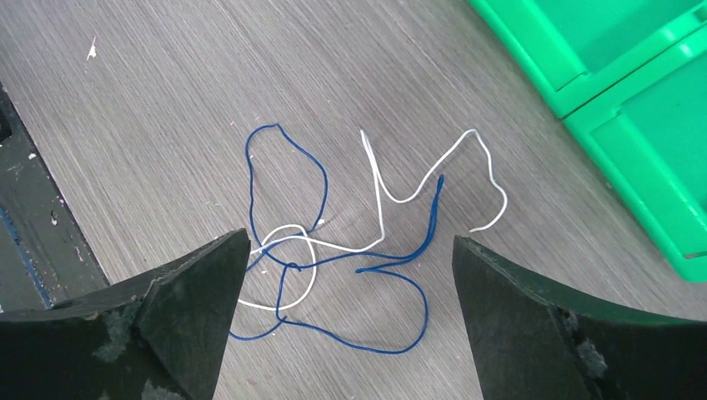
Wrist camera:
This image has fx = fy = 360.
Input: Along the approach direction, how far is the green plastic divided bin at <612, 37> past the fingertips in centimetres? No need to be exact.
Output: 17 centimetres
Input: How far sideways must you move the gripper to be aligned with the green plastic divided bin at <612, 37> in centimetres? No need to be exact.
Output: Right by 18 centimetres
